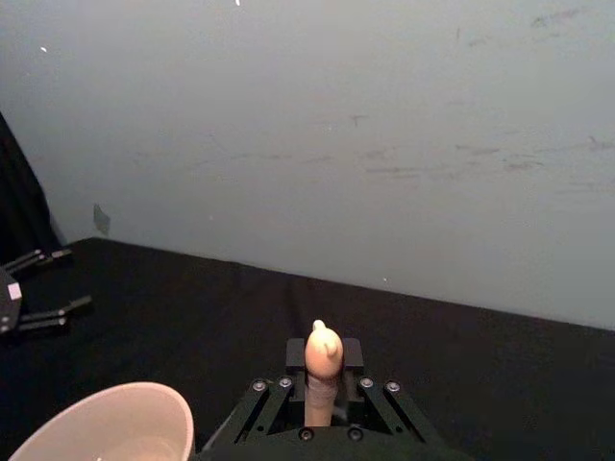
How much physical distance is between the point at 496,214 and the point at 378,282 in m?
0.173

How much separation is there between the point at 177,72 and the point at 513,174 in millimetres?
432

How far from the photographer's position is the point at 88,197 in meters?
0.779

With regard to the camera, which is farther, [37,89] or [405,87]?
[37,89]

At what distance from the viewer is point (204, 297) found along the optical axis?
53.7 cm

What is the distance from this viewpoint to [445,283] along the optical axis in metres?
0.444

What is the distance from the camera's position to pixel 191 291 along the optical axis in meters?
0.558

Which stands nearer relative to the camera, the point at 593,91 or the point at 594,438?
the point at 594,438

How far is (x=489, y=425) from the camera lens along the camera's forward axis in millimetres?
298

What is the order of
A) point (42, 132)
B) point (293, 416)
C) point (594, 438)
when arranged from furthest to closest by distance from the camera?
point (42, 132) → point (594, 438) → point (293, 416)

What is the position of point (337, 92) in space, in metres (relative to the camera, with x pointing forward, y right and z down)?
(0.408, 0.035, -0.149)

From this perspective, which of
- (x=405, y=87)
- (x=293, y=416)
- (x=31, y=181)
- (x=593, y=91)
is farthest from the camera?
(x=31, y=181)

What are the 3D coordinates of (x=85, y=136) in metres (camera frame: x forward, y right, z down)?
(0.688, -0.404, -0.173)

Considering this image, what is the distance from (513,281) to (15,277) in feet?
1.666

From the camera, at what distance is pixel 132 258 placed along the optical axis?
70.0 cm

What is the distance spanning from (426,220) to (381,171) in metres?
0.074

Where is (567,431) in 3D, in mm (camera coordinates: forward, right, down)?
(283, 197, 152)

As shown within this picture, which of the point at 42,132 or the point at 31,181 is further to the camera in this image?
the point at 31,181

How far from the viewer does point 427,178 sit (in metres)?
0.399

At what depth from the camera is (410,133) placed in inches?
15.24

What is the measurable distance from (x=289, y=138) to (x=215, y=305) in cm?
24.3

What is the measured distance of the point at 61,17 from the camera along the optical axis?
0.580 m

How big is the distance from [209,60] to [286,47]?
119 mm
